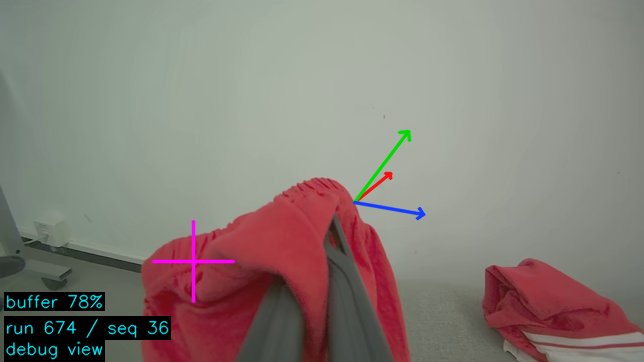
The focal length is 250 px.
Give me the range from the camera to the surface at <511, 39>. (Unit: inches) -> 17.7 inches
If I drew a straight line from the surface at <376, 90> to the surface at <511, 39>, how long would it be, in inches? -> 10.7 inches
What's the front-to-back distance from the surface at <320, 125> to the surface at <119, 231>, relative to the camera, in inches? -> 8.5 inches
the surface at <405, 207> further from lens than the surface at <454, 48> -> Yes
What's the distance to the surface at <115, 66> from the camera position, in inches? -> 23.2 inches
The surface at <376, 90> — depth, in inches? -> 20.7 inches
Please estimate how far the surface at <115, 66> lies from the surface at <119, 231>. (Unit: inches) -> 19.7 inches
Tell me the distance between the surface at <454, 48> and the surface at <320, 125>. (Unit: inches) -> 12.2 inches
